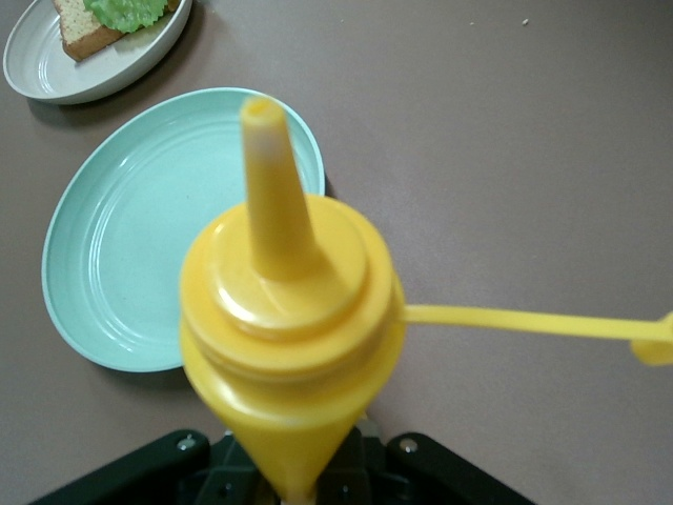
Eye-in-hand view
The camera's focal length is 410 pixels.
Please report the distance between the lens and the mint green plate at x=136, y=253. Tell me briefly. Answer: Close to 277 millimetres.
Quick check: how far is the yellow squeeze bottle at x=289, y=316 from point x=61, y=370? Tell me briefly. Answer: roughly 272 millimetres
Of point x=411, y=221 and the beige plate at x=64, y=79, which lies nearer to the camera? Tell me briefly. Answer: That would be point x=411, y=221.
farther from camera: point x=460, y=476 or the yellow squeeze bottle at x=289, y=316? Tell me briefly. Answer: That would be point x=460, y=476.
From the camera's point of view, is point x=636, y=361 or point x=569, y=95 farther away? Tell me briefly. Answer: Point x=569, y=95 is deeper.
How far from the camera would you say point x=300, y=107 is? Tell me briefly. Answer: Around 301 millimetres.
